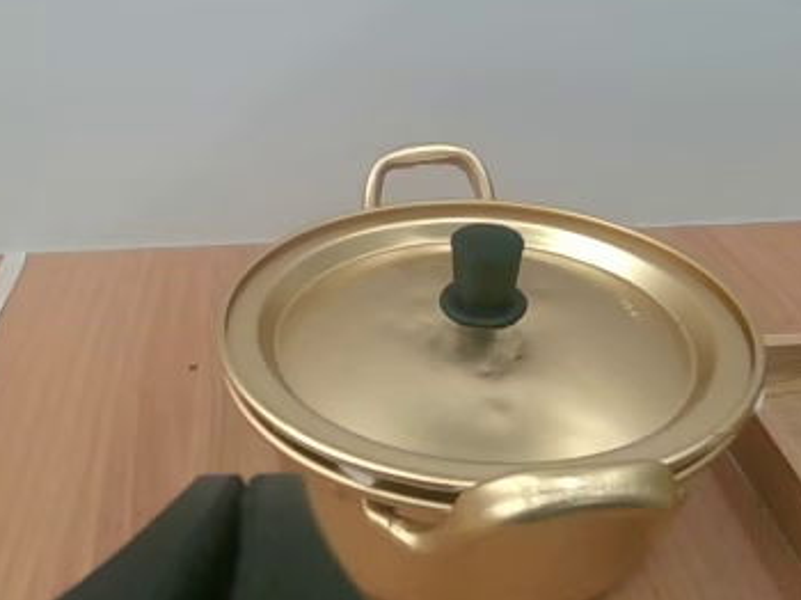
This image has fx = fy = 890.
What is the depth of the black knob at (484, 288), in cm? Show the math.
Actual size ≈ 3.2 cm
Endpoints: (484, 225), (484, 328)
Size in the image = 328 - 225 = 103 px
Distance = focal length · actual size / size in the image = 890 · 3.2 / 103 = 27.7 cm
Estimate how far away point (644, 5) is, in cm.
43.7
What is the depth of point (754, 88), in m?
0.464
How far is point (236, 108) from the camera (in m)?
0.454
